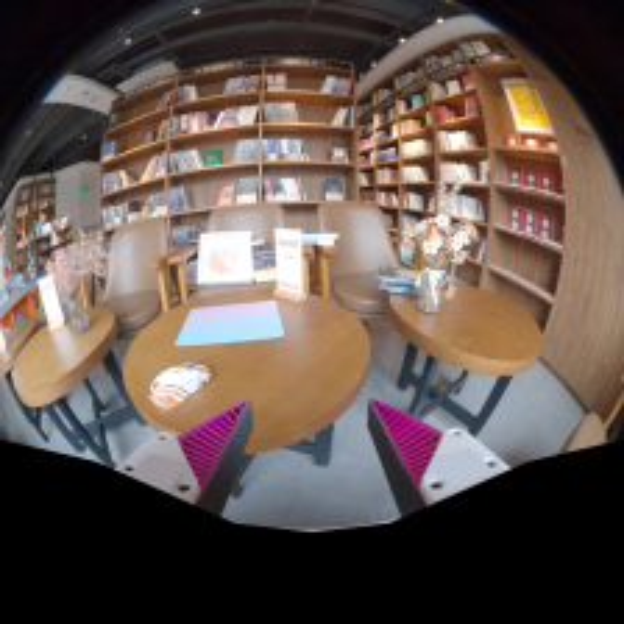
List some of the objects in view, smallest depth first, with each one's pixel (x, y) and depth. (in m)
glass flower vase: [430, 296], 0.637 m
white table sign: [288, 240], 0.684 m
brown leather chair: [132, 285], 1.119 m
white framed picture: [224, 257], 1.175 m
brown leather chair: [260, 221], 1.267 m
brown leather chair: [363, 240], 1.361 m
book: [213, 157], 1.786 m
book: [227, 190], 2.000 m

